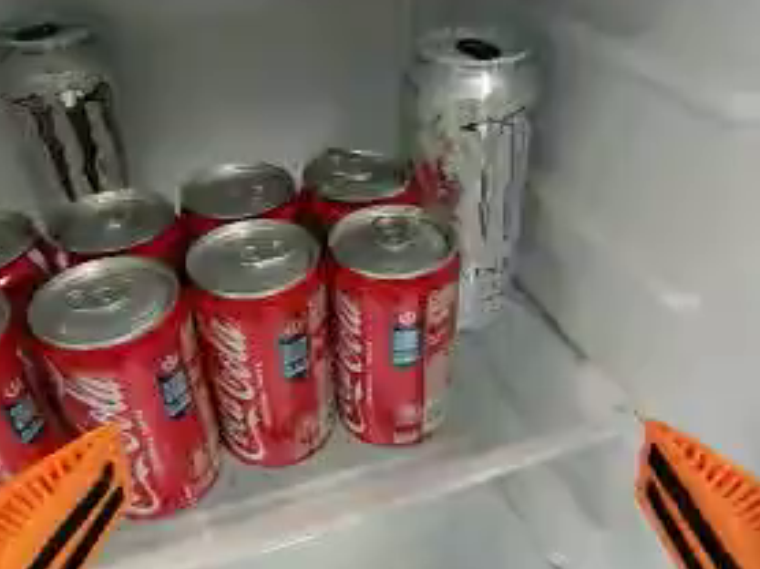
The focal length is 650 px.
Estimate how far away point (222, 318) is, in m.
0.25
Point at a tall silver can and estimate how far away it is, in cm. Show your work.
Position in the image: (474, 162)
Endpoints: (475, 34), (475, 326)
Size in the image = 326 − 34 = 292 px
Real size ≈ 15.4 cm
Distance from the camera = focal length × real size ÷ size in the image = 650 × 15.4 ÷ 292 = 34.3 cm
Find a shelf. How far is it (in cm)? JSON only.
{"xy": [296, 512], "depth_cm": 27.9}
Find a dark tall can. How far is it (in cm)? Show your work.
Position in the image: (58, 116)
Endpoints: (19, 121), (110, 90)
Size in the image = √((110 − 19)² + (121 − 90)²) = 96 px
Real size ≈ 4.8 cm
Distance from the camera = focal length × real size ÷ size in the image = 650 × 4.8 ÷ 96 = 32.5 cm
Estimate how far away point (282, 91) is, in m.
0.46
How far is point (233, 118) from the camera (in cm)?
45.7
